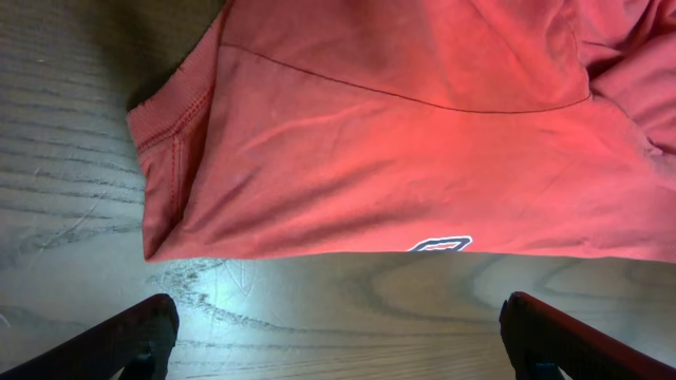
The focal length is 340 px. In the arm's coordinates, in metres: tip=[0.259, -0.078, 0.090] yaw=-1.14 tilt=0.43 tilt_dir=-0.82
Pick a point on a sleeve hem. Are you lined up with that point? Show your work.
Sleeve hem: pixel (169, 110)
Going straight down, the gripper lands at: (265, 201)
Gap right in the image ≈ -0.039 m
Gap up in the image ≈ 0.047 m
Image right, in the arm's axes = (cos(yaw), sin(yaw)) = (cos(-1.14), sin(-1.14)) = (0.418, -0.909)
Image up, in the arm's axes = (-sin(yaw), cos(yaw)) = (0.909, 0.418)
Move = gap right · image right + gap up · image up = -0.039 · (0.418, -0.909) + 0.047 · (0.909, 0.418) = (0.026, 0.055) m
Target = tip + move = (0.259, -0.078) + (0.026, 0.055) = (0.285, -0.023) m
Distance to move = √(0.026² + 0.055²) = 0.061 m
Lined up (within 0.02 m)? 0.061 ≥ 0.02, so no
